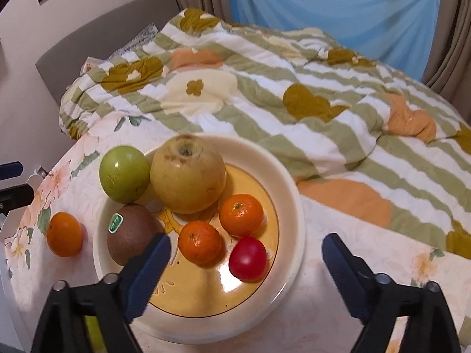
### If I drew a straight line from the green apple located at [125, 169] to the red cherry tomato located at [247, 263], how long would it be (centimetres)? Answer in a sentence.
The distance separating the green apple located at [125, 169] and the red cherry tomato located at [247, 263] is roughly 13.0cm.

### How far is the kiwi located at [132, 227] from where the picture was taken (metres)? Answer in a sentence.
From the lens, the kiwi located at [132, 227] is about 0.150m away.

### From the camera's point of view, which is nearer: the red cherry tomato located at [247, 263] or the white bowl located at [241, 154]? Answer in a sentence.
Of the red cherry tomato located at [247, 263] and the white bowl located at [241, 154], the shallower in depth is the red cherry tomato.

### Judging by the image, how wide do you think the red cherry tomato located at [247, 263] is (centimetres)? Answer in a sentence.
A gripper closing on the red cherry tomato located at [247, 263] needs an opening of about 2.9cm.

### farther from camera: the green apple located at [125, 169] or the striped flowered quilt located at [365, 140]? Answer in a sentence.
Measured from the camera, the farther of the green apple located at [125, 169] and the striped flowered quilt located at [365, 140] is the striped flowered quilt.

